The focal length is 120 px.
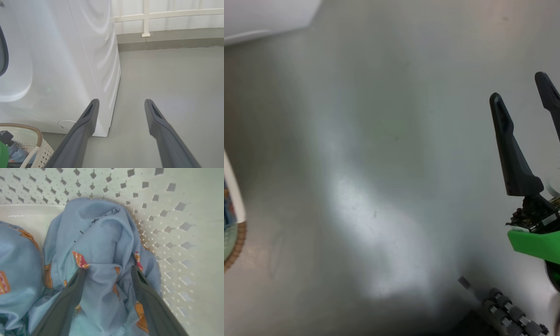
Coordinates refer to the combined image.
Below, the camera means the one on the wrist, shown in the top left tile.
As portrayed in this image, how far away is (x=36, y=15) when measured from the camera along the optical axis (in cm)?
16.0

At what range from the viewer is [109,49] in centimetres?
42.7

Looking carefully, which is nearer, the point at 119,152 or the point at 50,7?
the point at 50,7

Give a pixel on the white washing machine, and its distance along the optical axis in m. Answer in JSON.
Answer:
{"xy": [62, 58], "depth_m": 0.202}

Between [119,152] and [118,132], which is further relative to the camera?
[118,132]

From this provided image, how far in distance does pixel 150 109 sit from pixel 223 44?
112.0 cm

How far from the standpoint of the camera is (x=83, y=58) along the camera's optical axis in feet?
0.772

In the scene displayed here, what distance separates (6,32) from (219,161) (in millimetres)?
612

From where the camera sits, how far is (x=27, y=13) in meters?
0.161

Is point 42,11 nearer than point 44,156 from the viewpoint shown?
Yes

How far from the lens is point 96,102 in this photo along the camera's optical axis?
9.9cm

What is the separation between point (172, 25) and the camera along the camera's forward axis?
3.280ft

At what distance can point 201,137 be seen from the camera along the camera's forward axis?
370 mm

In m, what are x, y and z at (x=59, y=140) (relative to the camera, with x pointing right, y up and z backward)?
(-0.197, -0.212, -0.440)

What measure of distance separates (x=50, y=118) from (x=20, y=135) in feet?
0.519

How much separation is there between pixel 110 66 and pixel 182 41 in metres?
0.735

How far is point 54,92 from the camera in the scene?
0.274 m

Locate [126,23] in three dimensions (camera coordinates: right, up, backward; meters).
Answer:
(0.123, 0.521, -0.992)
